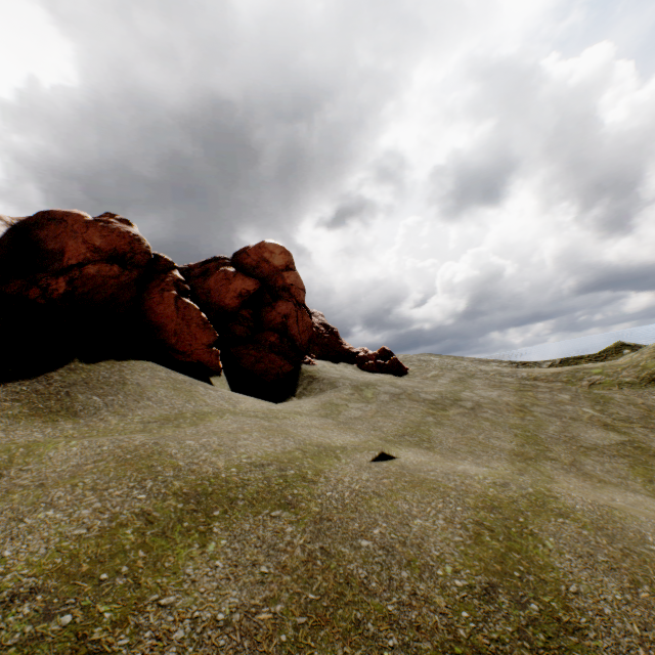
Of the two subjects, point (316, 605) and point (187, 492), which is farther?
point (187, 492)

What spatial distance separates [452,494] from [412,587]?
2.32 metres

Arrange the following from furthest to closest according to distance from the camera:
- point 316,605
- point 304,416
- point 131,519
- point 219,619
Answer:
1. point 304,416
2. point 131,519
3. point 316,605
4. point 219,619

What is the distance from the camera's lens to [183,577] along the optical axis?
3180 mm

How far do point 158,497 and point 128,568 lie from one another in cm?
102

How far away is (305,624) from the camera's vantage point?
9.67 ft

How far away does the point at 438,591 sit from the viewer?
137 inches

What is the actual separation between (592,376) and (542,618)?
37.0 metres

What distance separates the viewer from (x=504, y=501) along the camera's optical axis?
215 inches

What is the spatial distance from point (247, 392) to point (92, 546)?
9.88 m

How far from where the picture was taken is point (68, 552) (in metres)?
3.18

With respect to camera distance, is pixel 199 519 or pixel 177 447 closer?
pixel 199 519

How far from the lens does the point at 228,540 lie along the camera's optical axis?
371cm

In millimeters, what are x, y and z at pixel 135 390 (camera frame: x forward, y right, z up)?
(8008, -4692, -1539)

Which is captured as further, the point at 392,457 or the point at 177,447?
the point at 392,457

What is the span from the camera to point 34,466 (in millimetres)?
4609

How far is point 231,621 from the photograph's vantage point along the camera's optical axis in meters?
2.87

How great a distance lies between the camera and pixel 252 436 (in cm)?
654

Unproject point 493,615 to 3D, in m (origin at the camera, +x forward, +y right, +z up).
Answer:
(3.34, 1.70, -2.94)

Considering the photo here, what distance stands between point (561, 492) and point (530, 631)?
3784 millimetres

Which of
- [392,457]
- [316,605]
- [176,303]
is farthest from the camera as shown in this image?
[176,303]

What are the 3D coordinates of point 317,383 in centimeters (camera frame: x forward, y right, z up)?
(1591, -47, -271)

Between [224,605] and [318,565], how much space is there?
1.02 meters
